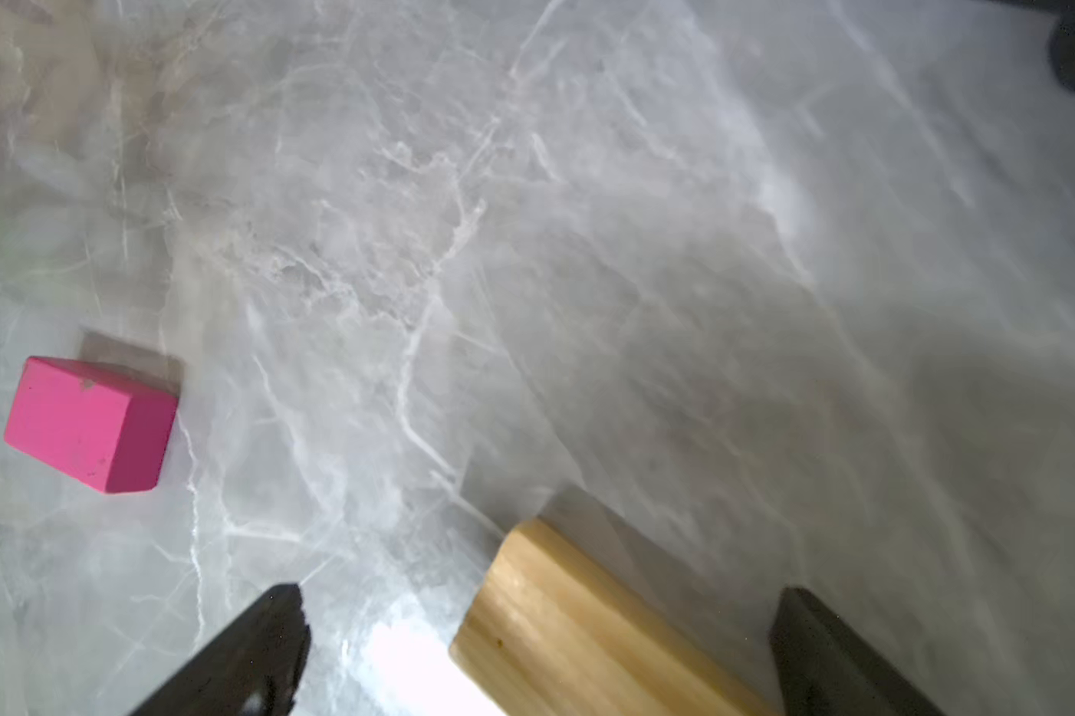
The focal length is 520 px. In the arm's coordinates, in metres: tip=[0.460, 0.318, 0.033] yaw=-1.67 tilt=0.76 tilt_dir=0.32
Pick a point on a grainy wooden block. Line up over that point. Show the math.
Grainy wooden block: at (606, 678)
Going straight down, the gripper lands at: (553, 609)
Offset right in the image ≈ 0.010 m
Offset up in the image ≈ -0.010 m
Image right, in the arm's axes = (cos(yaw), sin(yaw)) = (cos(-1.67), sin(-1.67)) = (-0.099, -0.995)
Image up, in the arm's axes = (-sin(yaw), cos(yaw)) = (0.995, -0.099)
Move = offset right × image right + offset up × image up = 0.010 × (-0.099, -0.995) + (-0.010) × (0.995, -0.099) = (-0.011, -0.009) m
Target = tip + move = (0.460, 0.318) + (-0.011, -0.009) = (0.449, 0.309) m
Length of the move = √((-0.011)² + (-0.009)²) = 0.014 m
Lined up before the move (within 0.02 m)? 0.014 < 0.02, so yes
